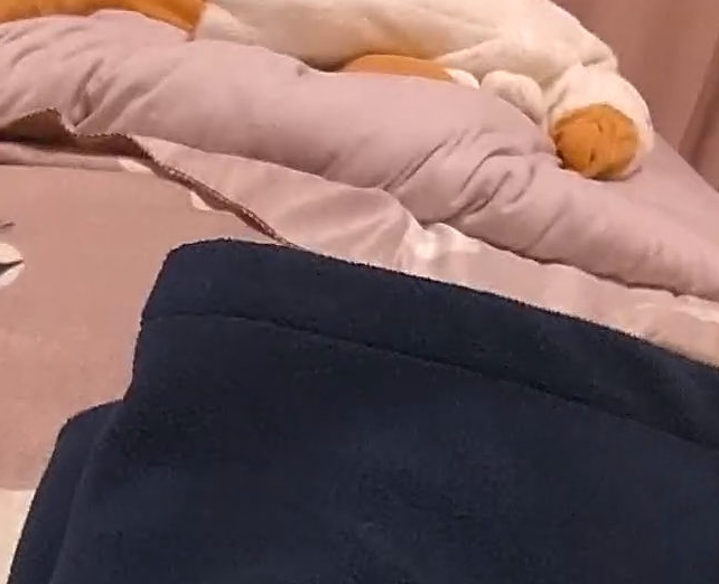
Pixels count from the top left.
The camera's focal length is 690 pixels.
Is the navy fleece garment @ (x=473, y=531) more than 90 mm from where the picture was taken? yes
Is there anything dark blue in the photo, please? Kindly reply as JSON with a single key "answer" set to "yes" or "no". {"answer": "yes"}
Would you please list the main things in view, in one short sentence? I can see a soft plush toy, a puffy lilac quilt, a pink cover with pale markings, and a dark fleecy fabric item.
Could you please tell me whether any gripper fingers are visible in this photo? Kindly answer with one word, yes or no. No
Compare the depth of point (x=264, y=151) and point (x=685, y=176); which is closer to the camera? point (x=264, y=151)
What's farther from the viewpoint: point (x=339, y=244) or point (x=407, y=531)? point (x=339, y=244)
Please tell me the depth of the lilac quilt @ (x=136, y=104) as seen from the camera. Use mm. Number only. 408
